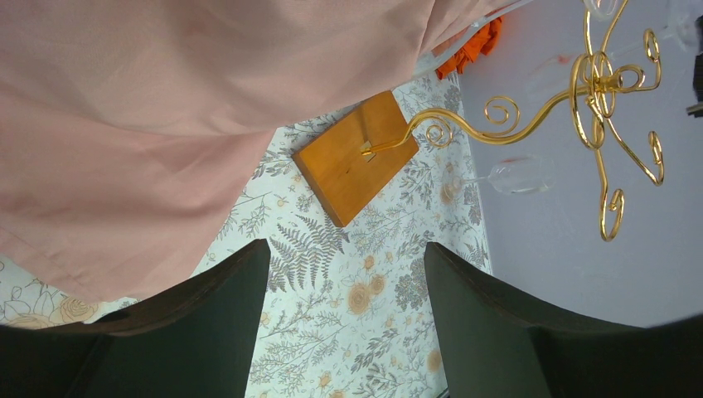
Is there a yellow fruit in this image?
No
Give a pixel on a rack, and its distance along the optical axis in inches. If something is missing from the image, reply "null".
x=598, y=83, 11.5 inches
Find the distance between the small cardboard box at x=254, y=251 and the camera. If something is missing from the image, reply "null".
null
